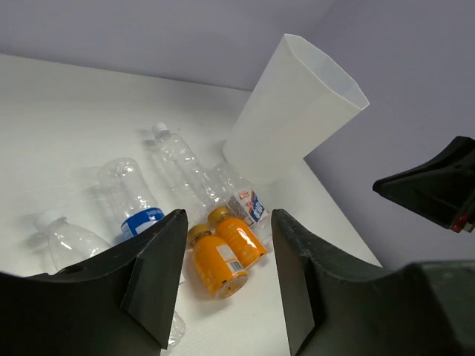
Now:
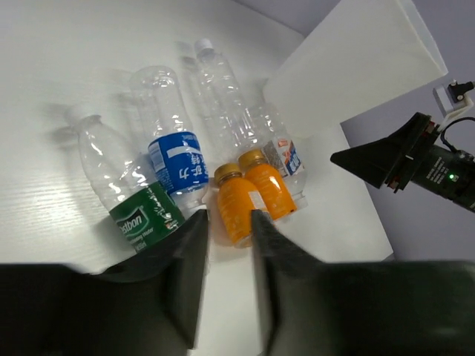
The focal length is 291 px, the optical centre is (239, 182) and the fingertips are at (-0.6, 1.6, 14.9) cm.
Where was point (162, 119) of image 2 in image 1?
[129, 202]
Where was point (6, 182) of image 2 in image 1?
out of view
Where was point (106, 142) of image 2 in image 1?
[74, 238]
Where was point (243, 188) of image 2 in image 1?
[211, 244]
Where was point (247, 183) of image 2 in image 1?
[215, 239]
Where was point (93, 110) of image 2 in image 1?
[59, 213]
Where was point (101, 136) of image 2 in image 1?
[69, 234]
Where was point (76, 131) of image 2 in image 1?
[45, 235]
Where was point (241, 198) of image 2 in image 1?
[211, 254]
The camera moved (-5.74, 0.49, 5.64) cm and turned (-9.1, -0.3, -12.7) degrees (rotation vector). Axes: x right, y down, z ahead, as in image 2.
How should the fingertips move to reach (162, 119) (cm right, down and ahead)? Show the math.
In image 1: (129, 202)
Lens distortion: small
Corrected for the turn = (129, 202) rotated by (9.1, 0.3, 12.7) degrees = (133, 131)
Shift in x = 133 - 162 = -29 px
Pixels from centre = 133 - 239 = -106 px
Depth = (focal length × move right - pixels from centre × move ahead) / shift = (291 × (-5.74) - (-106) × 5.64) / (-29) = (-1670.34 - (-597.84)) / (-29) = -1072.5 / (-29) = 37.0 cm
Right of the camera = (x - centre x) × depth / focal length = (162 - 239) × 37.0 / 291 = -9.8 cm
Down from the camera = (y - centre y) × depth / focal length = (119 - 182) × 37.0 / 291 = -8.0 cm
From the fingertips = (right, down, depth) - fingertips = (-9.8, -8.0, 37.0) - (-0.6, 1.6, 14.9) = (-9.2, -9.6, 22.1) cm
If I closed now, would that point be between the fingertips? no
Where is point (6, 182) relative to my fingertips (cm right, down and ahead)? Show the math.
In image 1: out of view, so can't triangulate
Depth by eye ≈ 27.2 cm
Right of the camera ≈ -22.1 cm
Down from the camera ≈ 0.1 cm
From the fingertips = (right, down, depth) - fingertips = (-22.1, 0.1, 27.2) - (-0.6, 1.6, 14.9) = (-21.5, -1.5, 12.3) cm
If I closed now, would that point be between the fingertips? no
